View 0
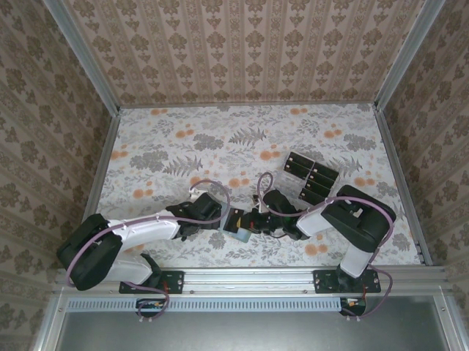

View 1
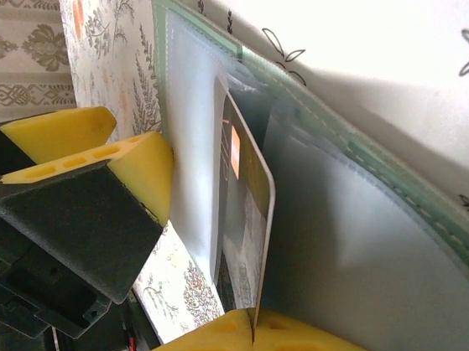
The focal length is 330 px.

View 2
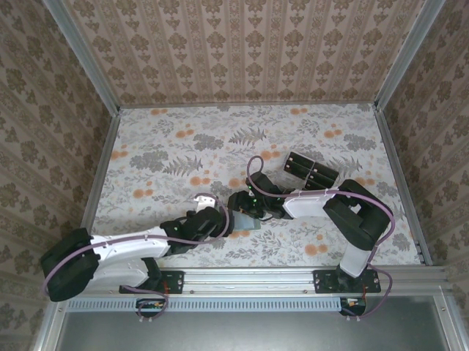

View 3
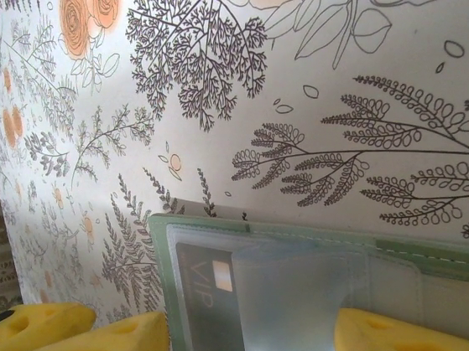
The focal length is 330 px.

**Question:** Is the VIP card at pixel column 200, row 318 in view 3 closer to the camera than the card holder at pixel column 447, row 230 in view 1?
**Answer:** no

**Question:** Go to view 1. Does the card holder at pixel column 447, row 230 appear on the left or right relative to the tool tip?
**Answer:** right

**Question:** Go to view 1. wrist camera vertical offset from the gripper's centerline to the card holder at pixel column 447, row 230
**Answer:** 0.045 m up

